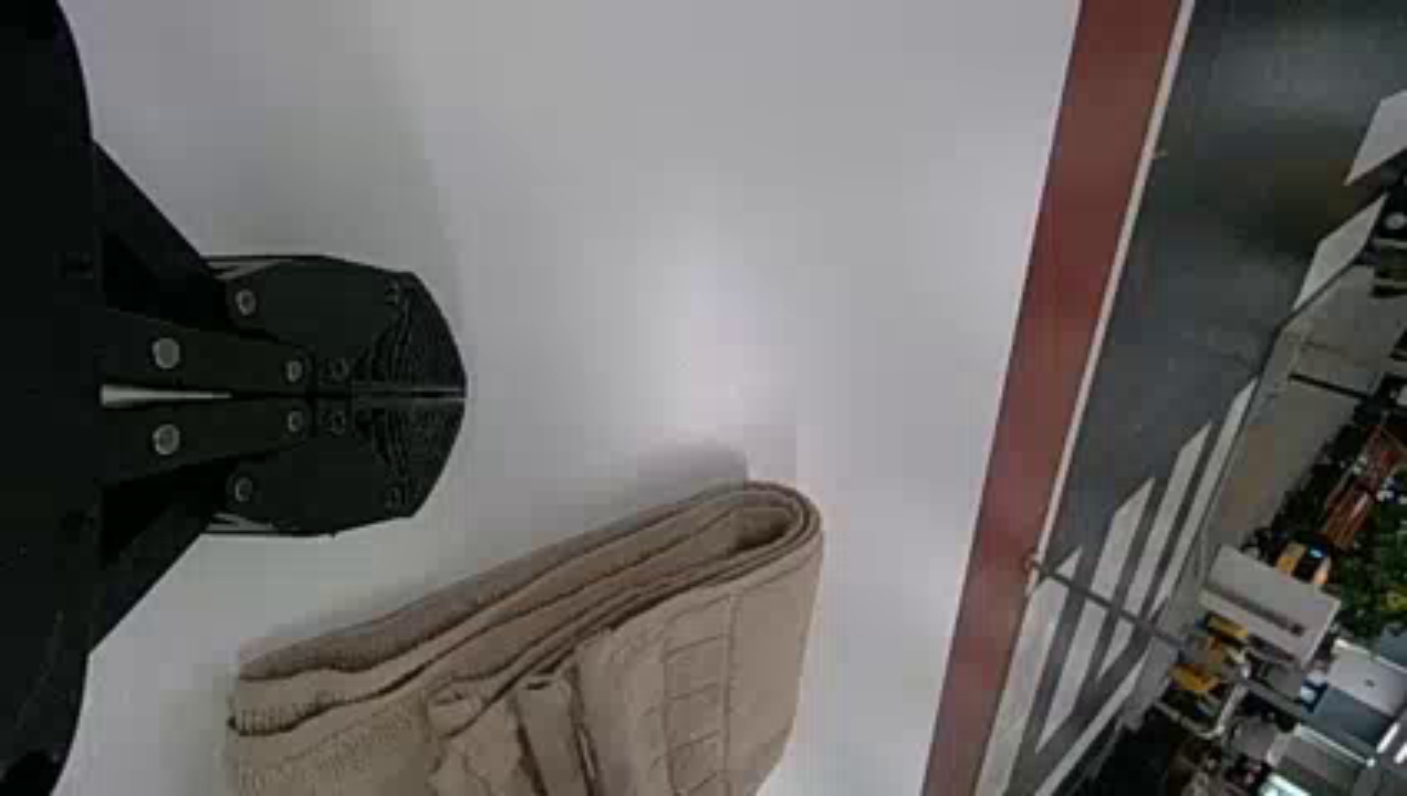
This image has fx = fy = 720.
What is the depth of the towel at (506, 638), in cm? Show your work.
Real size ≈ 20.4 cm
Edge pixels: (303, 638), (804, 638)
Apparent size = 804 - 303 = 501 px
Distance from the camera = focal length * real size / apparent size = 720 * 20.4 / 501 = 29.3 cm
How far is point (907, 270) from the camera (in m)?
0.364
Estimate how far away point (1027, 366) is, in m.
2.548
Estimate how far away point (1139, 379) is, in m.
3.541
